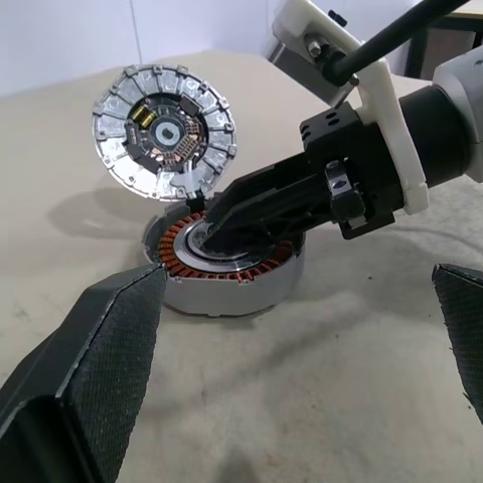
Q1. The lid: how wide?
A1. 0.085 m.

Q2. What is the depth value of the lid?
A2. 0.252 m.

